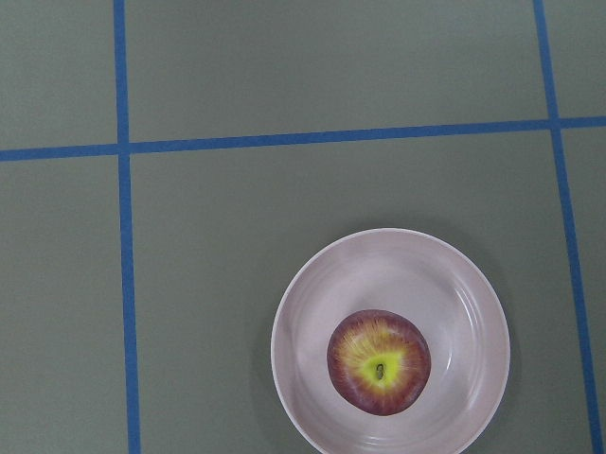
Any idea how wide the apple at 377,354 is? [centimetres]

7.6

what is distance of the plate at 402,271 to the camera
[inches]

15.5

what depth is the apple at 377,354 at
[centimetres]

32.1

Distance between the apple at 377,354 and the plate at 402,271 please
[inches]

3.8

